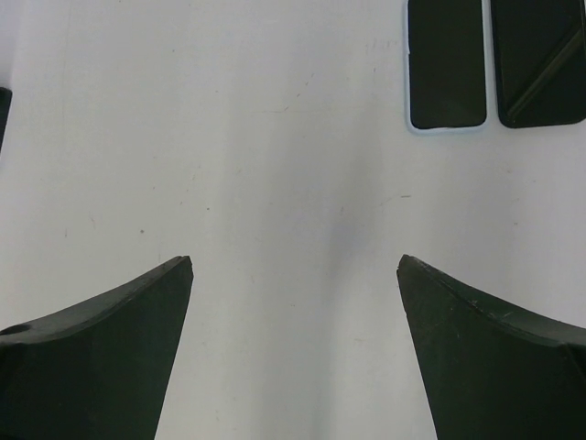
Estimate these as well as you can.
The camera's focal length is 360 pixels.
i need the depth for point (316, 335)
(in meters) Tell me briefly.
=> The distance between the lens and point (316, 335) is 0.358 m.
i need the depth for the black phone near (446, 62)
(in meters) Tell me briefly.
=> The distance between the lens and the black phone near (446, 62) is 0.348 m.
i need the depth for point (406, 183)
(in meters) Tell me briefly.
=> The distance between the lens and point (406, 183) is 0.355 m.
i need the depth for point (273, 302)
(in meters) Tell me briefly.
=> The distance between the lens and point (273, 302) is 0.370 m.
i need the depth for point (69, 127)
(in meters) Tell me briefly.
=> The distance between the lens and point (69, 127) is 0.445 m.
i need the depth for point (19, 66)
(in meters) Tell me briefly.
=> The distance between the lens and point (19, 66) is 0.471 m.
